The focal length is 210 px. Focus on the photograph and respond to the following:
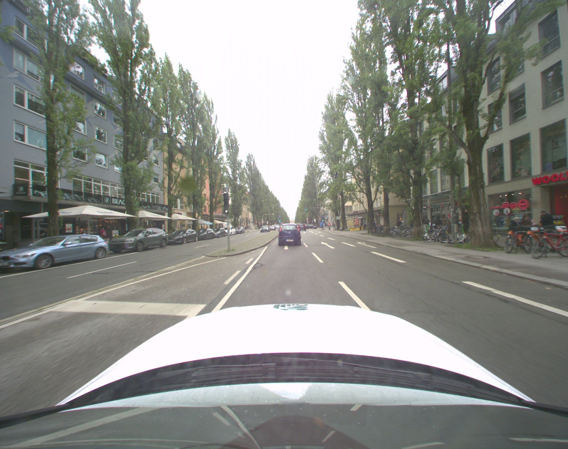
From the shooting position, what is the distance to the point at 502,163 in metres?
18.0

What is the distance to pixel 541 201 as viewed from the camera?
1427 centimetres

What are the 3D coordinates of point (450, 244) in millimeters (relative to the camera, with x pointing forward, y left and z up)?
(13180, -10070, -1279)

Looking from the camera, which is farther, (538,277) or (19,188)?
(19,188)

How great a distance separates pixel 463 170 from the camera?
11.9m

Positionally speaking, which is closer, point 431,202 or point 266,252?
point 266,252

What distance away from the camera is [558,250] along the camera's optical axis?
8917 millimetres

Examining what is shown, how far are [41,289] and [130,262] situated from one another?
4.65m

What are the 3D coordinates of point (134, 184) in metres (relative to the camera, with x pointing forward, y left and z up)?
(21.17, 15.27, 3.85)

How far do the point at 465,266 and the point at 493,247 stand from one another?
568 centimetres

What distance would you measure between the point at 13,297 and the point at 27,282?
2341 mm

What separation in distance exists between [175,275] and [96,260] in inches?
328

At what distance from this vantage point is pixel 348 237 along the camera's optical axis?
75.3 ft

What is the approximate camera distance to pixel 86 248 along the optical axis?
11.1 m

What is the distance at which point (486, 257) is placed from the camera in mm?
8535

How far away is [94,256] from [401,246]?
58.7 ft

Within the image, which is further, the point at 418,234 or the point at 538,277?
the point at 418,234

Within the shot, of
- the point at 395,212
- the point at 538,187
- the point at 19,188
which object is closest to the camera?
the point at 538,187

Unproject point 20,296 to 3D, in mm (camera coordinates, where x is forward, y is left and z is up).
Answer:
(5251, 6603, -1773)

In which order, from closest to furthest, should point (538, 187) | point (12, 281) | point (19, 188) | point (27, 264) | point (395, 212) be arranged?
point (12, 281)
point (27, 264)
point (538, 187)
point (19, 188)
point (395, 212)

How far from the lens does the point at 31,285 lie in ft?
20.5

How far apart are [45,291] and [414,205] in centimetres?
2083

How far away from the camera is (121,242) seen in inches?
561
